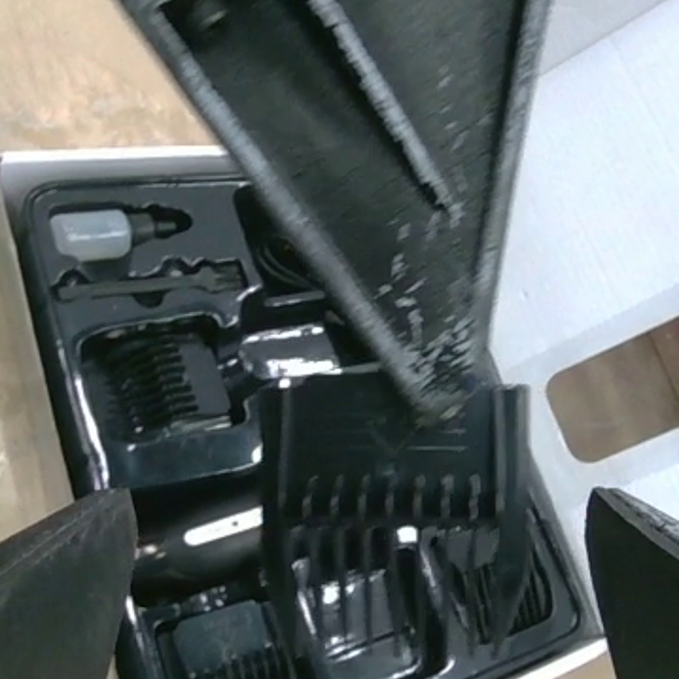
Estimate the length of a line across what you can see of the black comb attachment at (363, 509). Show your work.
True span ~ 4.6 cm
Edge pixels: (267, 509), (530, 509)
Span in the image = 530 - 267 = 263 px
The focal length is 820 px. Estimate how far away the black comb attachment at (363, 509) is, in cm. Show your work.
Distance from the camera = focal length * true span / span in the image = 820 * 4.6 / 263 = 14.3 cm
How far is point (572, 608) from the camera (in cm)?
36.4
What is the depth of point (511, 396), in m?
0.144
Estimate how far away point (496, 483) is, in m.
0.141
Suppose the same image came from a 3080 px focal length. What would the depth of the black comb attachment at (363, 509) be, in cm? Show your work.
Distance from the camera = focal length * true span / span in the image = 3080 * 4.6 / 263 = 53.9 cm
